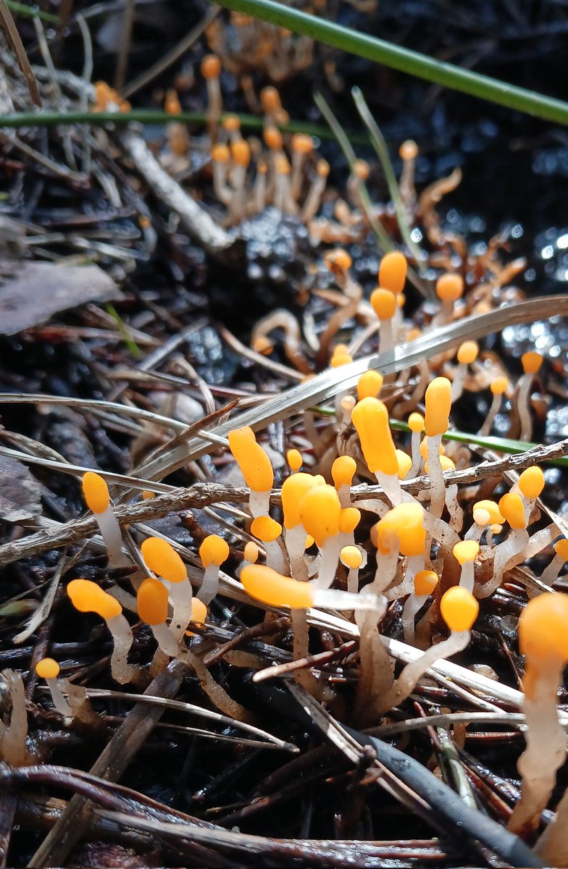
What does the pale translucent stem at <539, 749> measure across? 0.4 cm
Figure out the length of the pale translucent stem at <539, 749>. 1.8 cm
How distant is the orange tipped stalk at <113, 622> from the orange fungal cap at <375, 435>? 3.9 cm
